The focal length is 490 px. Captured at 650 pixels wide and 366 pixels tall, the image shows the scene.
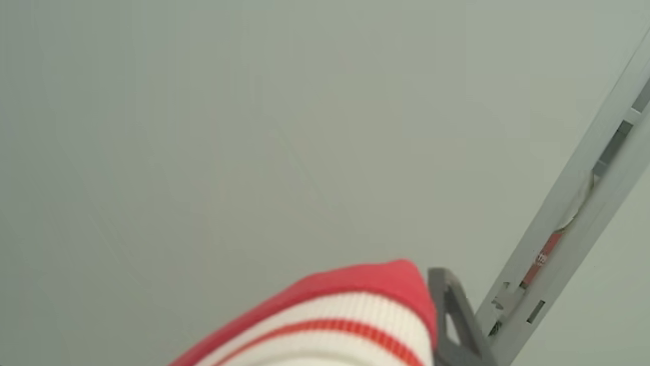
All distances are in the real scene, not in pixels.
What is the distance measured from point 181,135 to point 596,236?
1.757 ft

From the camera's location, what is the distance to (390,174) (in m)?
0.615

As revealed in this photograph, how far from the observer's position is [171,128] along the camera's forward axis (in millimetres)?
648

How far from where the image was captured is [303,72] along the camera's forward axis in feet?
2.005

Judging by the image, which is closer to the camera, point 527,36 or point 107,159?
point 527,36

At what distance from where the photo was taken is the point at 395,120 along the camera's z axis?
60.3 centimetres

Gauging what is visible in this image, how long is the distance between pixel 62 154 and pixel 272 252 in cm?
28.2

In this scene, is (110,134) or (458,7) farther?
(110,134)

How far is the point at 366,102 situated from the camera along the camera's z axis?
1.985ft

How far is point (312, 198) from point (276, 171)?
0.178 ft

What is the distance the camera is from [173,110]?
2.113ft

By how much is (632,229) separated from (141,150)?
0.625m

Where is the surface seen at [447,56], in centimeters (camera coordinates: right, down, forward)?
(14.2, -14.4, 58.1)

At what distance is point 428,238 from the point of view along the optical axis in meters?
0.619

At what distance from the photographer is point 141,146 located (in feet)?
2.158

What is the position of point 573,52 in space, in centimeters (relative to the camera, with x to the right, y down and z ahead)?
(28.4, -15.1, 55.7)

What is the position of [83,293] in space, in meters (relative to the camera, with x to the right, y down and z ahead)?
(-0.327, 0.152, 0.701)

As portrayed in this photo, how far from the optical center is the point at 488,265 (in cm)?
61.2

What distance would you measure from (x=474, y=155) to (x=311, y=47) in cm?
22.7

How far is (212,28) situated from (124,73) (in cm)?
12.0
